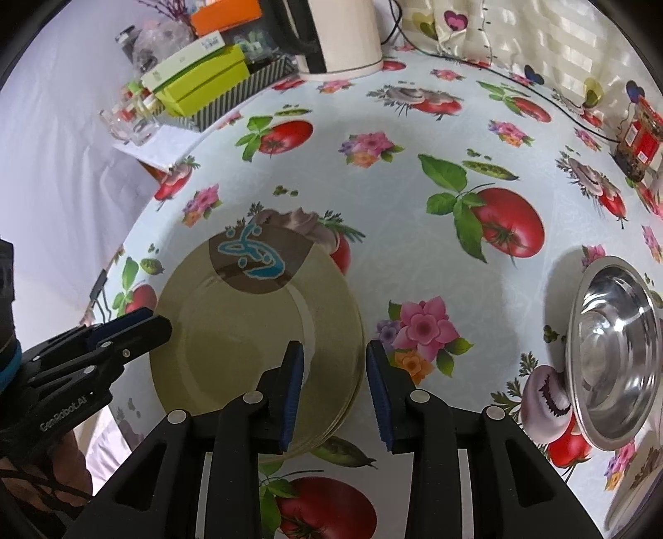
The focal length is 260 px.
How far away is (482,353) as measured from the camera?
13.2cm

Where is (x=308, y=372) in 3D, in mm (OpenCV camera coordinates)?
(-12, 46, 125)

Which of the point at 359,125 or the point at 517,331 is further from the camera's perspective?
the point at 359,125

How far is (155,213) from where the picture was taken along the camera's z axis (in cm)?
26.2

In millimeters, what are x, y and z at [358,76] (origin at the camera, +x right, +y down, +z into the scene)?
(42, -309, 291)

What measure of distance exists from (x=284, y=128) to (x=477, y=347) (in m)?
0.296

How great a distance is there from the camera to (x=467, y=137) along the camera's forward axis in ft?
0.660

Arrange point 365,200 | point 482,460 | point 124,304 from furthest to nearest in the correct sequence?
point 124,304
point 365,200
point 482,460

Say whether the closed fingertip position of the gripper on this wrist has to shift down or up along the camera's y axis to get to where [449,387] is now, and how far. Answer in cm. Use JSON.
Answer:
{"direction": "down", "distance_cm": 2.6}

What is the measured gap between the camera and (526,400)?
0.112 meters

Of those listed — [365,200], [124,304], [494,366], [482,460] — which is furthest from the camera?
[124,304]

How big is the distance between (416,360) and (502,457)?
96 millimetres

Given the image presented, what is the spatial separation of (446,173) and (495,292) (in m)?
0.109

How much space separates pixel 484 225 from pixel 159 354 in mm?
253

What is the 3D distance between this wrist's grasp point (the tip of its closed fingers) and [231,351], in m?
0.065

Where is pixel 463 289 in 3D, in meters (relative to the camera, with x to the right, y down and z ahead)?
(0.086, 0.005, 0.150)

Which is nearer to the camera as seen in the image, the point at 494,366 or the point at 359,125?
the point at 494,366

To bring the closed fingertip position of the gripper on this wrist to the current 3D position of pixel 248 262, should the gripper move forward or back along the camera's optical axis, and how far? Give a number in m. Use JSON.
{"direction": "forward", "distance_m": 0.026}

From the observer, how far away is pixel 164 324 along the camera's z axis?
13.9 centimetres

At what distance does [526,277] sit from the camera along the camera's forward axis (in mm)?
141

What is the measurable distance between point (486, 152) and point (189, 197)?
32.0 centimetres

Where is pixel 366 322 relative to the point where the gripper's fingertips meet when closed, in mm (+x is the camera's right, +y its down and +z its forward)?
(21, -11, 27)

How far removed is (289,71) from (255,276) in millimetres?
448

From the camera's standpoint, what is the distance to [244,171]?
244 mm

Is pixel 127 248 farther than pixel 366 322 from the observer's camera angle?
Yes

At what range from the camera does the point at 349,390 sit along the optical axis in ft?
0.374

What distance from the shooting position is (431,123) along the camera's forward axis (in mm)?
218
